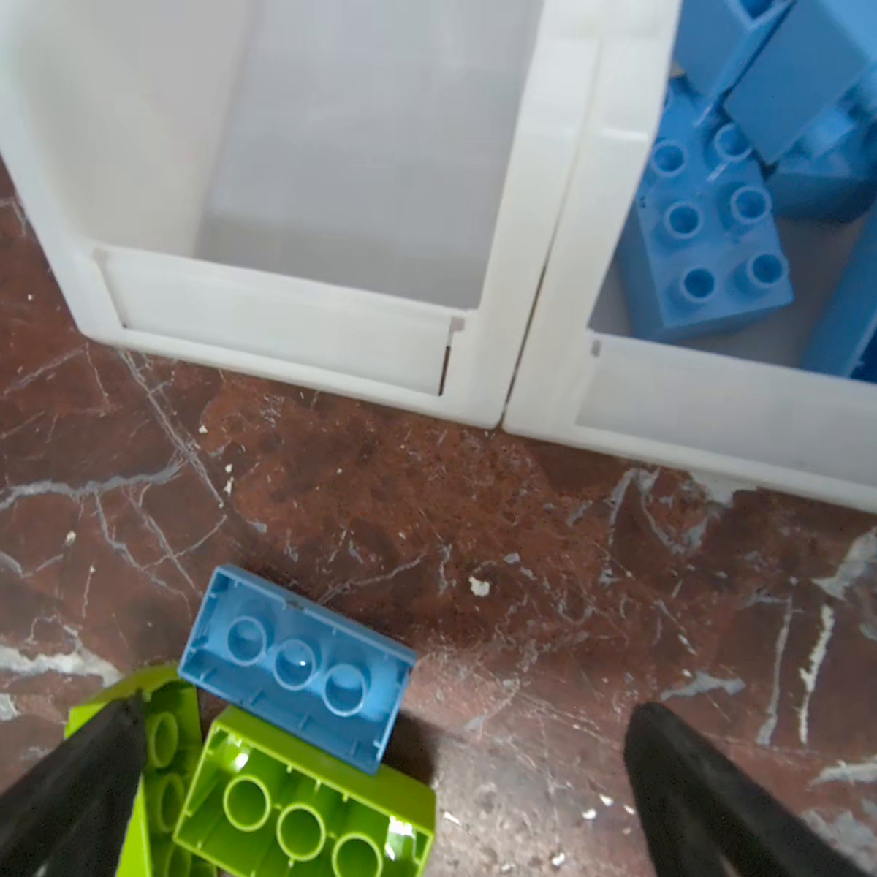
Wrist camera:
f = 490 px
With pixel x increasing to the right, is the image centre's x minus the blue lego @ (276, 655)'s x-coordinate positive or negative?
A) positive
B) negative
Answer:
A) positive
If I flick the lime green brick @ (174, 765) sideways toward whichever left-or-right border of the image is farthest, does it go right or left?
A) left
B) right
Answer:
B) right
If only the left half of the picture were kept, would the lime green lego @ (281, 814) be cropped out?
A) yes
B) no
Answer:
B) no
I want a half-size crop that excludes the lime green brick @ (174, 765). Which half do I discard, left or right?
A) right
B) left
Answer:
B) left
